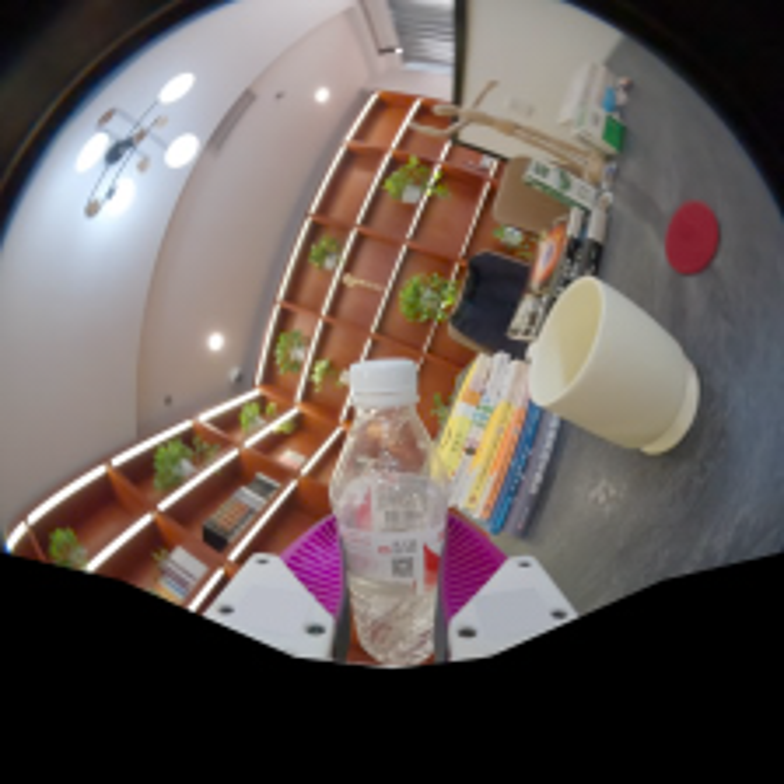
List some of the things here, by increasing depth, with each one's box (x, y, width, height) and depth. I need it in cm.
- book: [504, 413, 56, 123]; 30.1 cm
- book: [486, 402, 56, 134]; 32.1 cm
- book: [476, 364, 52, 158]; 35.2 cm
- book: [462, 360, 60, 154]; 36.6 cm
- book: [448, 354, 63, 154]; 37.7 cm
- book: [438, 354, 52, 126]; 42.2 cm
- green potted plant: [154, 438, 42, 52]; 130.2 cm
- green potted plant: [192, 434, 28, 32]; 147.3 cm
- green potted plant: [494, 228, 28, 20]; 201.4 cm
- green potted plant: [382, 154, 66, 49]; 202.6 cm
- green potted plant: [238, 402, 28, 32]; 218.4 cm
- green potted plant: [399, 273, 59, 49]; 222.7 cm
- green potted plant: [308, 234, 35, 36]; 228.3 cm
- wooden bookshelf: [14, 91, 490, 521]; 239.3 cm
- green potted plant: [276, 329, 32, 45]; 247.4 cm
- green potted plant: [312, 360, 34, 32]; 253.7 cm

